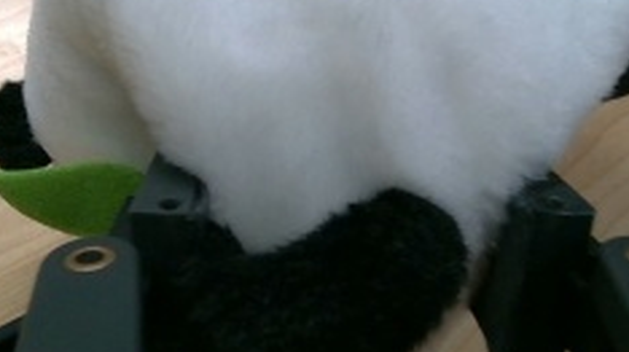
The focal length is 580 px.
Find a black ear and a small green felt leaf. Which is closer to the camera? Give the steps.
Black ear: pixel (310, 313), depth ≈ 8.9 cm
Small green felt leaf: pixel (71, 197), depth ≈ 13.1 cm
Compare the depths: 8.9 < 13.1
Closer: black ear
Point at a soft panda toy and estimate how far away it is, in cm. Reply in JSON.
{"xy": [350, 9], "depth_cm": 8.9}
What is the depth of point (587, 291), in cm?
7.3
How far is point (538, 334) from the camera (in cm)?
7.8
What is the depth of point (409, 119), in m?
0.09
